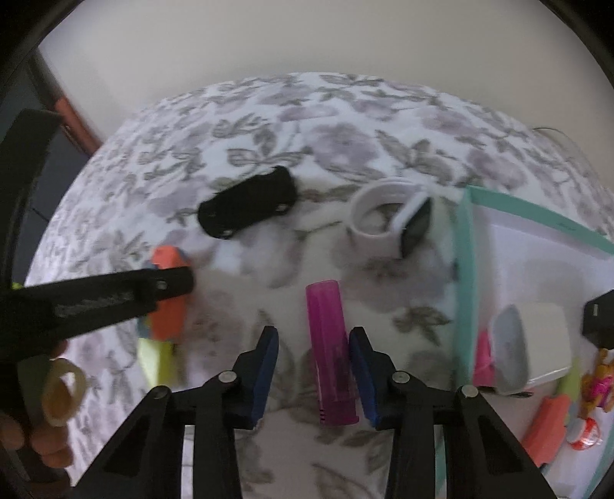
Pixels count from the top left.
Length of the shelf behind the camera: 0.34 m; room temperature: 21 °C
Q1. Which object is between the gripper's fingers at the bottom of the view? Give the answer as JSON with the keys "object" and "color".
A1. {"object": "slim stick-like item", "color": "magenta"}

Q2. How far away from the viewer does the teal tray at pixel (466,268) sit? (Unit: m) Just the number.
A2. 0.113

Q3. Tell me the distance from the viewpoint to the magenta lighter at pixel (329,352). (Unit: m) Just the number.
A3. 0.115

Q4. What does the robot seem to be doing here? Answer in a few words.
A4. Picking up a small object

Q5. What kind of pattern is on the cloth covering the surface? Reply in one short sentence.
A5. The cloth has a floral pattern with leaves in greyish tones on a pale background.

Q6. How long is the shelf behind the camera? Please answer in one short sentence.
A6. The shelf behind the camera is 0.34 m long.

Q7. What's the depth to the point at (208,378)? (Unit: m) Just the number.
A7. 0.130

